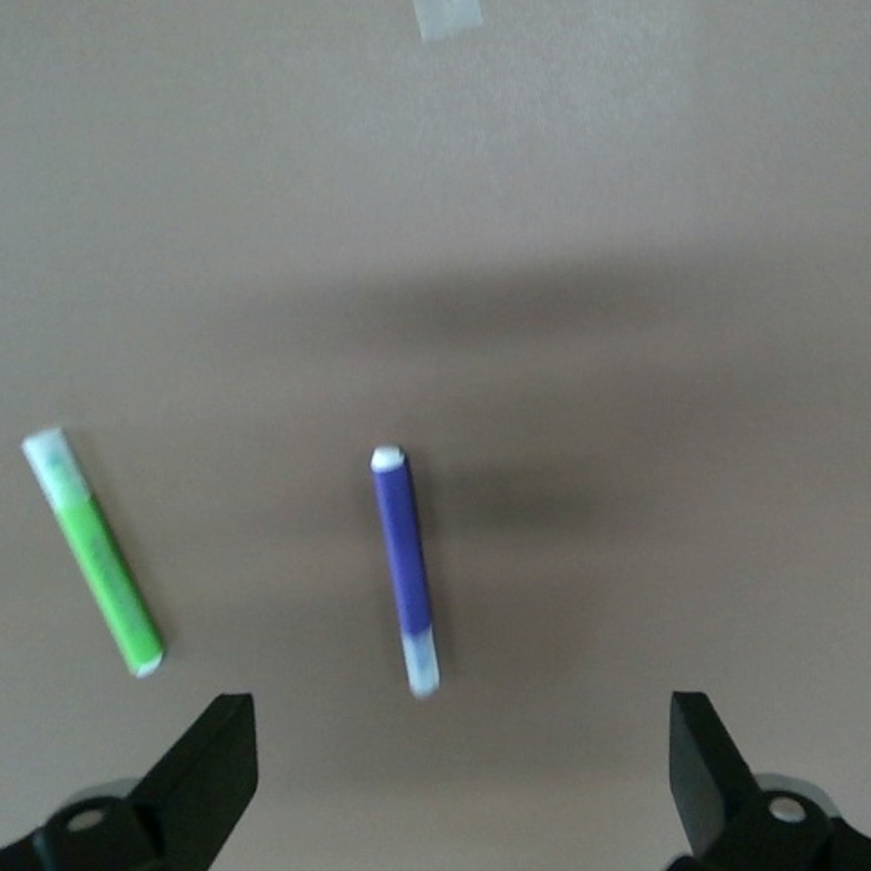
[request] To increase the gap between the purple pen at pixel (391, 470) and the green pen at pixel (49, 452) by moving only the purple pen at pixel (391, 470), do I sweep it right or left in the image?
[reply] right
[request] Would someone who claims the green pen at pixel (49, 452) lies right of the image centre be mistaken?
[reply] yes
